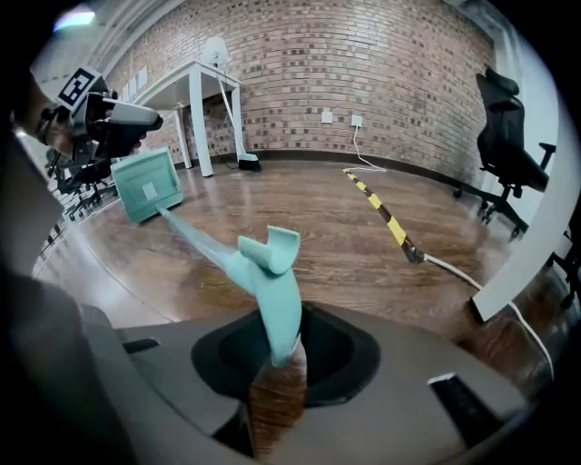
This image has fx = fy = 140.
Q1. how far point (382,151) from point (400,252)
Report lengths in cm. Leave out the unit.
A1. 118.4

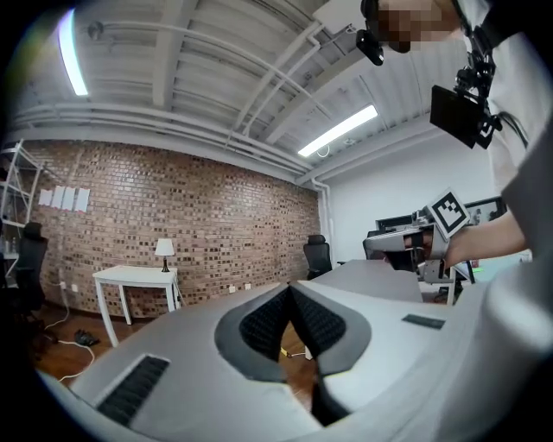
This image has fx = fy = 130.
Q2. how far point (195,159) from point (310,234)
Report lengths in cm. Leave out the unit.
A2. 257.1

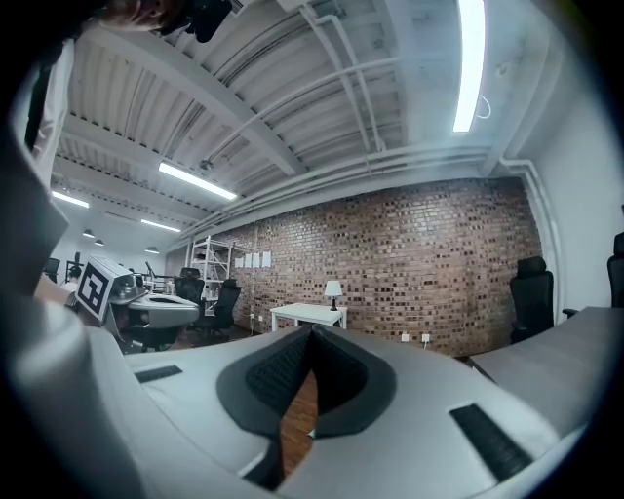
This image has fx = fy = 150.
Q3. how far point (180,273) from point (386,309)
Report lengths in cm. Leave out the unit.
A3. 298.9

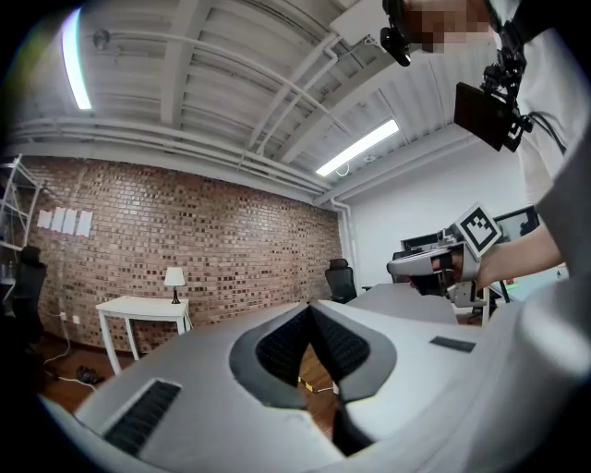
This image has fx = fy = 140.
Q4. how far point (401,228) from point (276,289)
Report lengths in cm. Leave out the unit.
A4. 230.8

